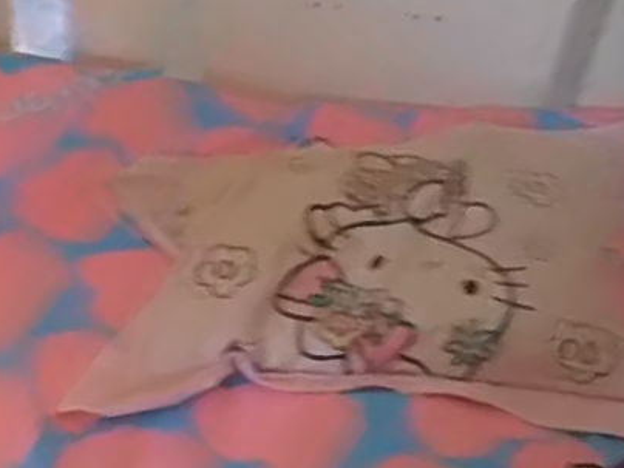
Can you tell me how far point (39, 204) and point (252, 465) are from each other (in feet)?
1.02

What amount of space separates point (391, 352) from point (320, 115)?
0.955 feet

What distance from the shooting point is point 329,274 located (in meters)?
0.78

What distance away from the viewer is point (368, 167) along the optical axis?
0.86m

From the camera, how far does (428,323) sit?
2.491ft

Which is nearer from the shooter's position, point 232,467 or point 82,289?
point 232,467

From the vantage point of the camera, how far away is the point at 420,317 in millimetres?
761

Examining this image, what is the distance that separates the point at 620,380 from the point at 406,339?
0.17 meters

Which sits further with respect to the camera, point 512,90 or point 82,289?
point 512,90

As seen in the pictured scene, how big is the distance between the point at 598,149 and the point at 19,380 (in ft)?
1.87

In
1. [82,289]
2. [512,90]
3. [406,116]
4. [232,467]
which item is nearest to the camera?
[232,467]

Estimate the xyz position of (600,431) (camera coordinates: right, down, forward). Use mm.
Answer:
(219, 150, 757)

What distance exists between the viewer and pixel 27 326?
0.75m

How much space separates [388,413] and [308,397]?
0.06m

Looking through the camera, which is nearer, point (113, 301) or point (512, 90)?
point (113, 301)

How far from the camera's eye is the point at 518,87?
3.496 feet

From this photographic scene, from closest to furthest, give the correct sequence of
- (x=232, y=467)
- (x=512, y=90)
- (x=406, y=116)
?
(x=232, y=467), (x=406, y=116), (x=512, y=90)

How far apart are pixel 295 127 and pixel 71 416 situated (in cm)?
39.1

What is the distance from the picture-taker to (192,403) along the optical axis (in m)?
0.73

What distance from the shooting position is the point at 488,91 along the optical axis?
1.07 metres

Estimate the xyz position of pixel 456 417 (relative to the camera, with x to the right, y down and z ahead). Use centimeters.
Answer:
(10.7, 13.7, 73.9)

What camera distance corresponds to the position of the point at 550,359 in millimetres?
766

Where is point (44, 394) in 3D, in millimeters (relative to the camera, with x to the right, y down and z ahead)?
(-197, 118, 724)
